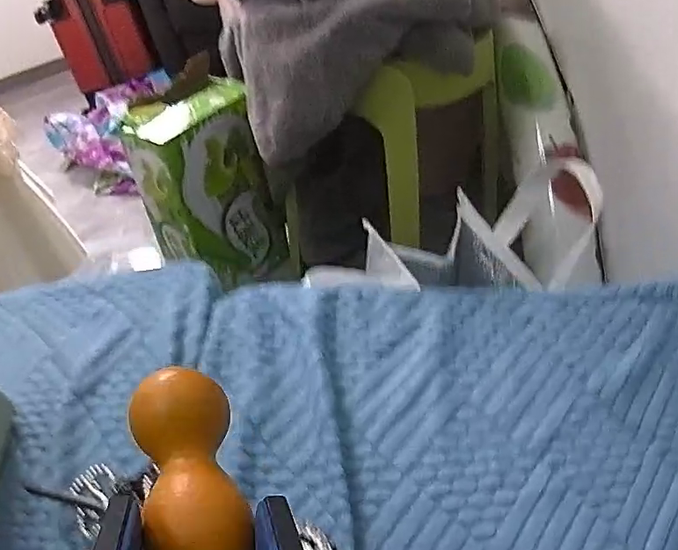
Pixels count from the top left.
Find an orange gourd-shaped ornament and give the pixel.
(195, 517)
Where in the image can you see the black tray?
There isn't a black tray in this view.
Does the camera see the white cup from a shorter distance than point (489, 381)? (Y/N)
I don't see any white cup in this image.
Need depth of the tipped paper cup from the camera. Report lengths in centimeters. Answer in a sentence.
I don't see the tipped paper cup anywhere in the frame.
